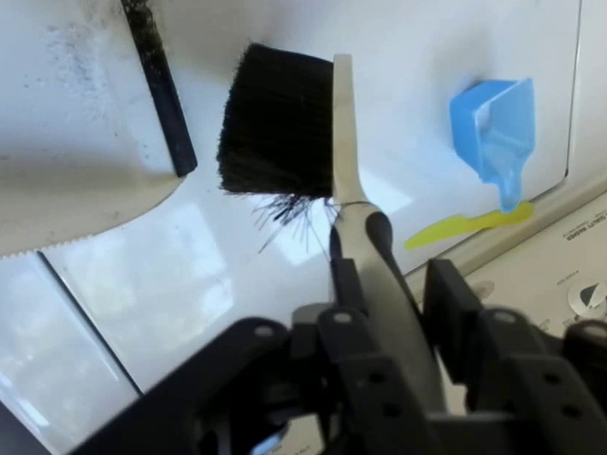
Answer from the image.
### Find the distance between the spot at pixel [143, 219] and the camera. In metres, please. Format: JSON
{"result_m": 0.393}

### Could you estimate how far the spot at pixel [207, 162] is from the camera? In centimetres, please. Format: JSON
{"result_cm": 39.4}

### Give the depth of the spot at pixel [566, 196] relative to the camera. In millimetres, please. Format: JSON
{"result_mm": 627}

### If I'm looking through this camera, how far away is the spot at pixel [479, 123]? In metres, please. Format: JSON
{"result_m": 0.449}

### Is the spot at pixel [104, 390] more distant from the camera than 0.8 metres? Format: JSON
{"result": false}

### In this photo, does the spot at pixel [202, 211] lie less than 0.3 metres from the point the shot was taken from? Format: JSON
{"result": false}

